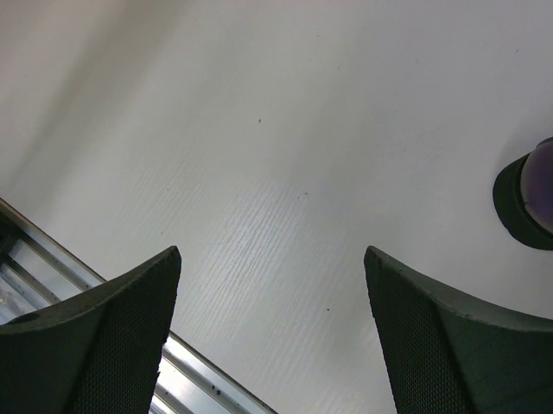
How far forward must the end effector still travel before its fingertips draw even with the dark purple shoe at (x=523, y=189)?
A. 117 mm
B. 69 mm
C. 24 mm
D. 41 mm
B
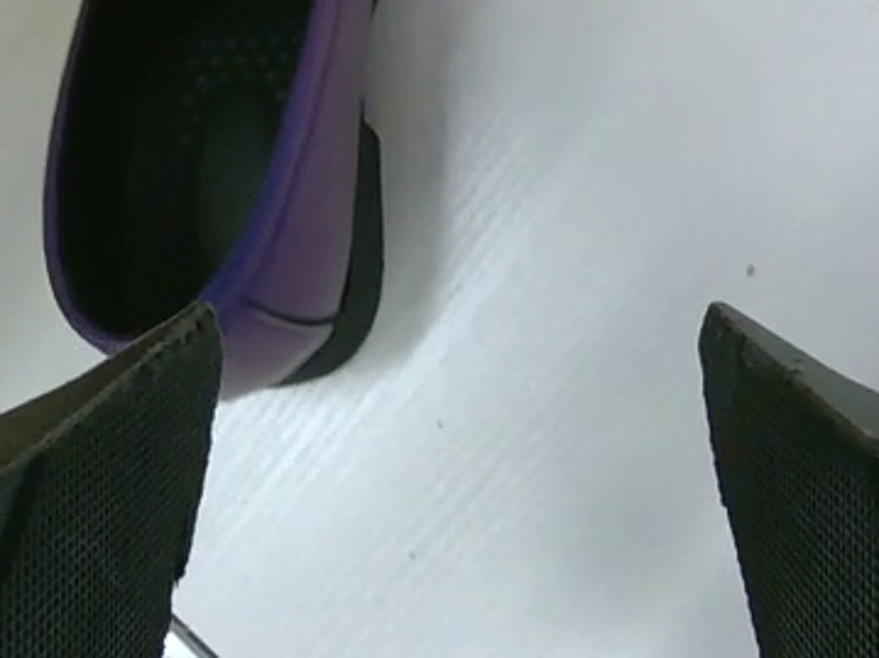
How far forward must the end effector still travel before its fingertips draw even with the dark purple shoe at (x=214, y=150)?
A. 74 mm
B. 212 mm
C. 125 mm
C
